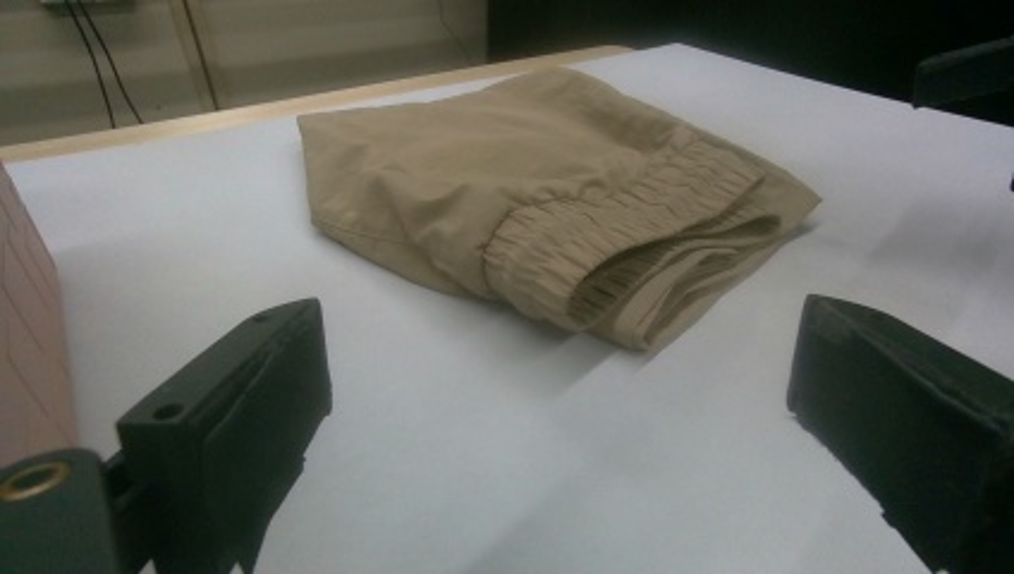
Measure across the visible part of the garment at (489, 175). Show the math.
Real size ≈ 29.1 cm
Opposite edges: (300, 117), (762, 259)
Size in pixels = sqrt((762 - 300)^2 + (259 - 117)^2) = 483 px
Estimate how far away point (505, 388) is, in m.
0.198
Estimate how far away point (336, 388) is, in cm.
19.5
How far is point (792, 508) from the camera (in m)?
0.163
